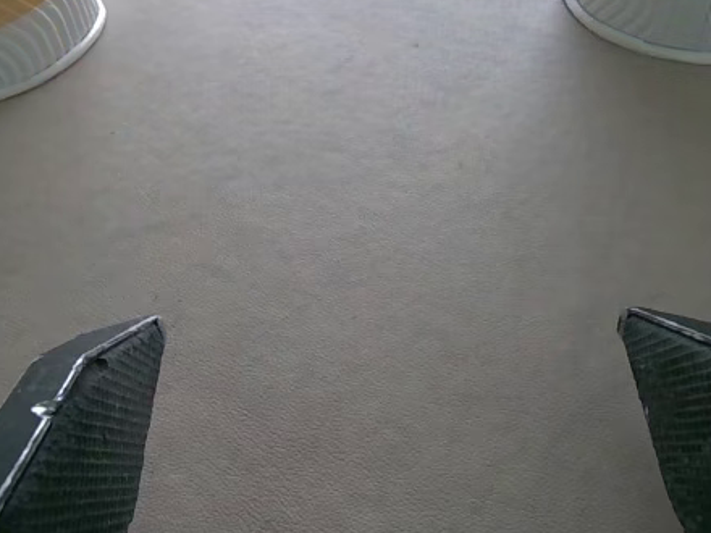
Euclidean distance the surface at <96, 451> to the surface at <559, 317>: 92 mm
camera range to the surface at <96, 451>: 74 mm
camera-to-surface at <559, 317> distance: 131 mm
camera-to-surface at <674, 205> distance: 149 mm
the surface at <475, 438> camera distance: 116 mm
